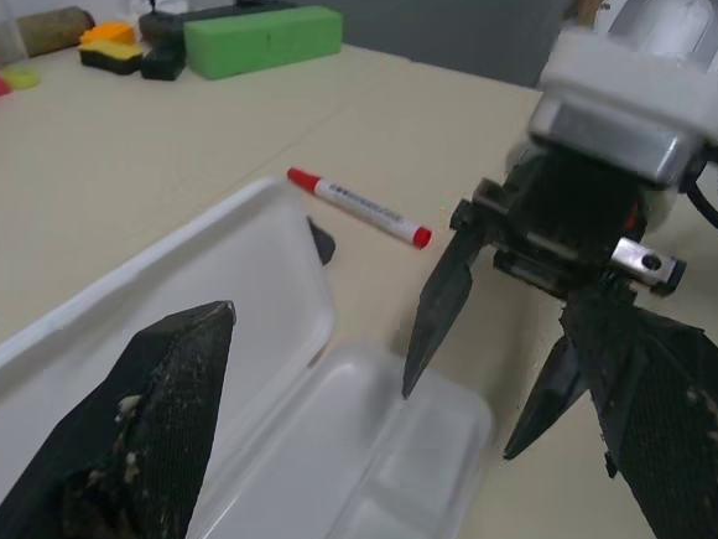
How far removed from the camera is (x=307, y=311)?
23.8 centimetres

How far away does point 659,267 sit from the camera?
0.146 m

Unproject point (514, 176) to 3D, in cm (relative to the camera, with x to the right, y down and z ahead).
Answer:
(5.7, -3.4, 18.0)

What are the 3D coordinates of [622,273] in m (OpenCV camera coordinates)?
(0.083, 0.001, 0.154)

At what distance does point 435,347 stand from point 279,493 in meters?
0.089

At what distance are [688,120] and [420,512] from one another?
0.558ft

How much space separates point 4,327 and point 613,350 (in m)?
0.304

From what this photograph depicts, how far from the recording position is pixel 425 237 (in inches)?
13.22

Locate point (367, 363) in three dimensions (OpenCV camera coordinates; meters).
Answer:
(0.004, 0.050, 0.259)

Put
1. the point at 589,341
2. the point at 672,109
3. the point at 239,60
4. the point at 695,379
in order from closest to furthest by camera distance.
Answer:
the point at 695,379, the point at 589,341, the point at 672,109, the point at 239,60

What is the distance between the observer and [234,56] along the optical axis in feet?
1.860

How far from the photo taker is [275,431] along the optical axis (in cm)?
22.4

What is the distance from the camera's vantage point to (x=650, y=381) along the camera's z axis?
72 millimetres

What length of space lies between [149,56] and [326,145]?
0.852 ft

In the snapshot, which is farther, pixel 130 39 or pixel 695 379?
pixel 130 39

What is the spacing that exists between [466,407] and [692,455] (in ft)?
0.609

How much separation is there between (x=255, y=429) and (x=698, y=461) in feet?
0.606

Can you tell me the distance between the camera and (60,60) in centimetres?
58.9

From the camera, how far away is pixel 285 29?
0.600 meters

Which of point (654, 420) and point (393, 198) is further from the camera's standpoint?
point (393, 198)

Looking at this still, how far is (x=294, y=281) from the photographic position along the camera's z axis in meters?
0.224

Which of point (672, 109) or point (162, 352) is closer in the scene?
point (162, 352)

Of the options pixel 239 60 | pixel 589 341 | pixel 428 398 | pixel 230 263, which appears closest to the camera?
pixel 589 341
